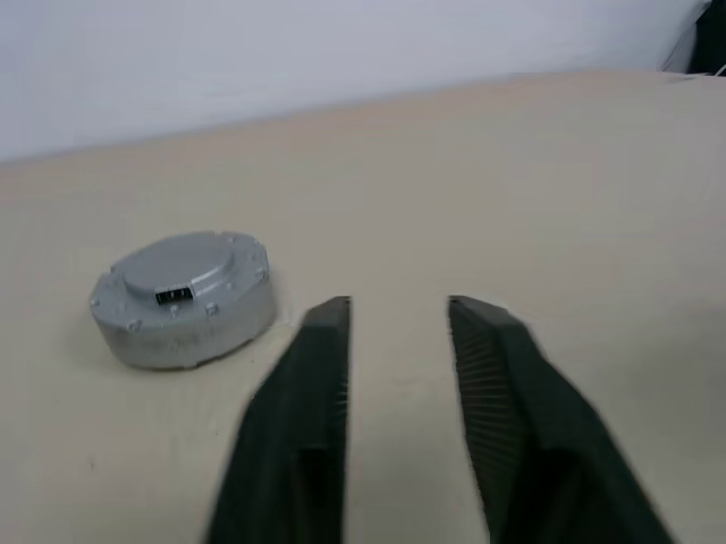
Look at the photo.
Operator: Need depth of pixel column 321, row 360 from the camera. Answer in a sentence.
Robot: Looking through the camera, pixel column 321, row 360 is about 6.8 cm away.
Operator: Is pixel column 234, row 274 further away from the camera than pixel column 469, row 367?
Robot: yep
Operator: Nearer to camera: pixel column 487, row 332, or pixel column 267, row 287? Answer in a sentence.
Robot: Out of pixel column 487, row 332 and pixel column 267, row 287, closest to the camera is pixel column 487, row 332.
Operator: How much is the distance from pixel column 226, row 308 to pixel column 321, row 360? Answer in a sentence.
Robot: As the crow flies, pixel column 226, row 308 to pixel column 321, row 360 is 13.7 cm.
Operator: how far away is pixel column 226, row 308 from the camera in this shot
Answer in a sentence.
Robot: In this image, the depth of pixel column 226, row 308 is roughly 19.5 cm.
Operator: What is the direct line distance between pixel column 469, row 367 and pixel column 270, row 314? Answer in a sentence.
Robot: Taking depth into account, pixel column 469, row 367 and pixel column 270, row 314 are 14.8 cm apart.
